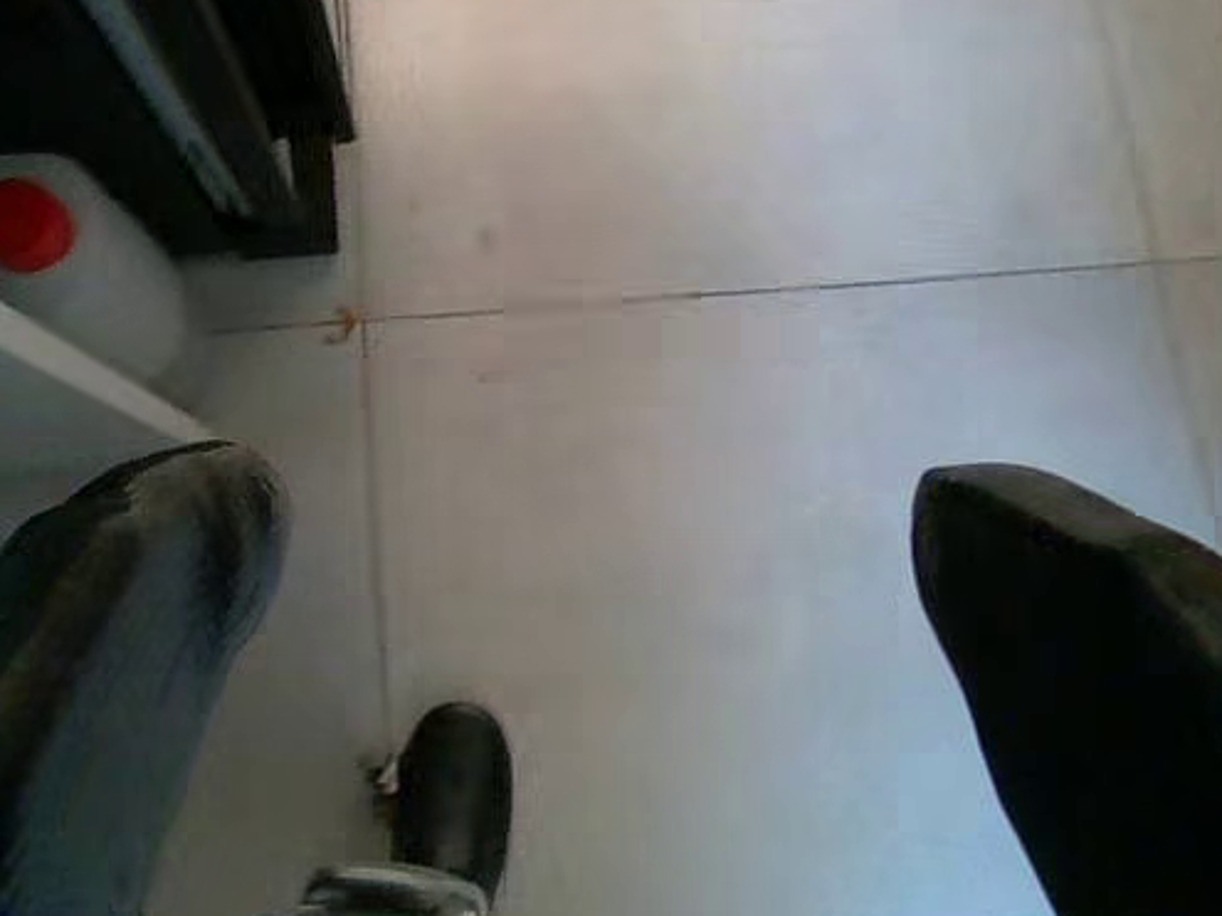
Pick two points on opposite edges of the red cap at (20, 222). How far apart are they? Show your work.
Physical size ≈ 4.5 cm
Edges: (20, 179), (20, 272)
Size in the image = 272 - 179 = 93 px
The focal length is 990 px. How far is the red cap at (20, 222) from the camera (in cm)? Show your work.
Distance = focal length · physical size / size in the image = 990 · 4.5 / 93 = 47.9 cm
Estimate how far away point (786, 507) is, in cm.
66.0
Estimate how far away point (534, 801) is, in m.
0.626
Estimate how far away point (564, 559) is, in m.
0.654
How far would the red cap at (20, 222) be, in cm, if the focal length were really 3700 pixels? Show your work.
Distance = focal length · physical size / size in the image = 3700 · 4.5 / 93 = 179.0 cm
